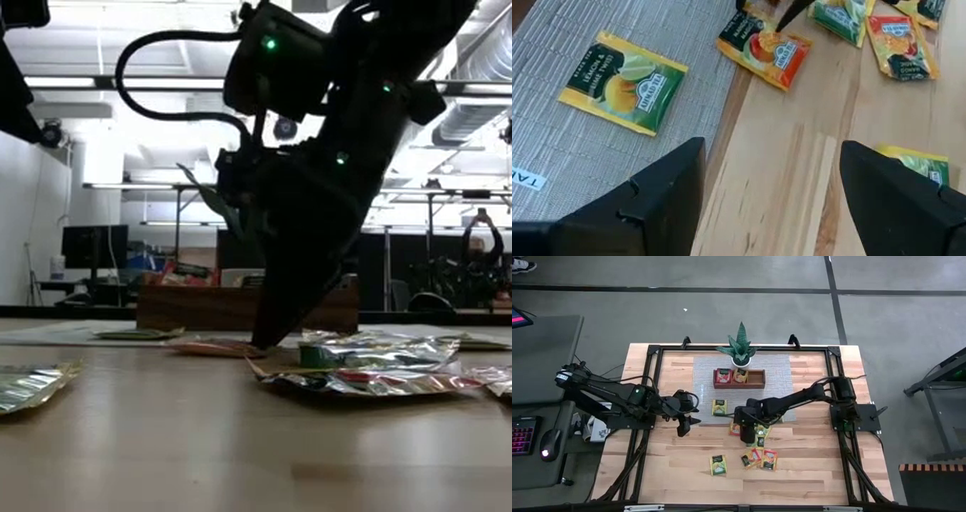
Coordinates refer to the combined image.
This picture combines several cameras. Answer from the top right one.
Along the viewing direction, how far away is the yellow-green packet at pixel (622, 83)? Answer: 26.4cm.
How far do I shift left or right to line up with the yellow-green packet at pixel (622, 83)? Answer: Left 10.9cm.
